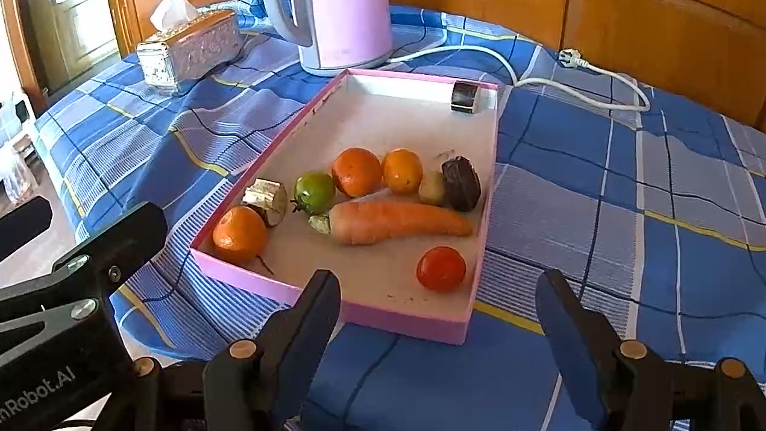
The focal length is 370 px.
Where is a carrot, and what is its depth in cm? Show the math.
Pixel: (399, 221)
Endpoints: (330, 225), (460, 214)
Apparent size = √((460 - 330)² + (225 - 214)²) = 130 px
True size ≈ 9.3 cm
Distance = focal length · true size / apparent size = 370 · 9.3 / 130 = 26.5 cm
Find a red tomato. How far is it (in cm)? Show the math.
Pixel: (441, 269)
Endpoints: (424, 288), (459, 253)
Apparent size = √((459 - 424)² + (288 - 253)²) = 49 px
True size ≈ 3.1 cm
Distance = focal length · true size / apparent size = 370 · 3.1 / 49 = 23.4 cm
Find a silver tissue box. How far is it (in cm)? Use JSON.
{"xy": [188, 50], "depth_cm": 47.2}
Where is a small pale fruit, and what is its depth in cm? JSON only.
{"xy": [431, 188], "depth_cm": 28.1}
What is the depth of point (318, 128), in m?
0.367
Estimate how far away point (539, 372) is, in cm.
18.7
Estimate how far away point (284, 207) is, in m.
0.271
